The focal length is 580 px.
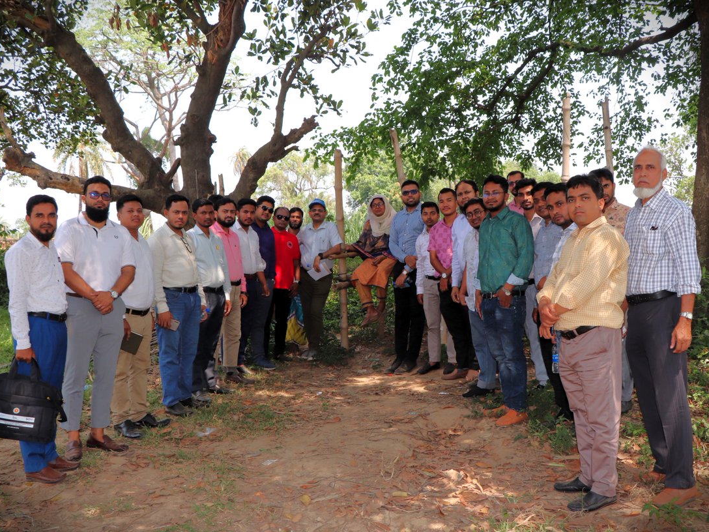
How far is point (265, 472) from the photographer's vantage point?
4748mm

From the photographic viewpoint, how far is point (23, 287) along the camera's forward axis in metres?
4.24

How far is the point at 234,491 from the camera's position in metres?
4.37

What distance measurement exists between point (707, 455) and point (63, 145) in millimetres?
14000

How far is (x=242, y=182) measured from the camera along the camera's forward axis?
30.2 feet

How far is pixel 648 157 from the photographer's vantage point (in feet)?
13.1

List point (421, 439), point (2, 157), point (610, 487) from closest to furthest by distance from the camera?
point (610, 487) < point (421, 439) < point (2, 157)

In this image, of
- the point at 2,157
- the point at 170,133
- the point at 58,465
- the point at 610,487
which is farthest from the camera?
the point at 170,133

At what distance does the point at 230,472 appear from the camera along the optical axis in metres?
4.75

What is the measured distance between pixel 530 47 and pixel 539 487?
9.25 metres

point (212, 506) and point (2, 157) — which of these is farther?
point (2, 157)

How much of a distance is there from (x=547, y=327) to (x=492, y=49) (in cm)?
891

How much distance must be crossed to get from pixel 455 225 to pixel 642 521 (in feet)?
13.4

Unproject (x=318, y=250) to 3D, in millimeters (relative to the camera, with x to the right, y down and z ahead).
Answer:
(-554, -247, 9014)

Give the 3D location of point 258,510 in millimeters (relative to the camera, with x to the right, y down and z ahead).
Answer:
(-673, 1706, 4049)

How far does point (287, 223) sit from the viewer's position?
355 inches

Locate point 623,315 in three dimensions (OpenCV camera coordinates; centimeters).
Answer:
(180, 33, 393)

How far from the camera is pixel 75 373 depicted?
4813mm

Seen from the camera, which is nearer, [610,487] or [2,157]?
[610,487]

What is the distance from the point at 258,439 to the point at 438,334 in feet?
10.2

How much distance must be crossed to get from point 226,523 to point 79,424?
1.92 metres

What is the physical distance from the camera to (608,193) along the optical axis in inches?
200
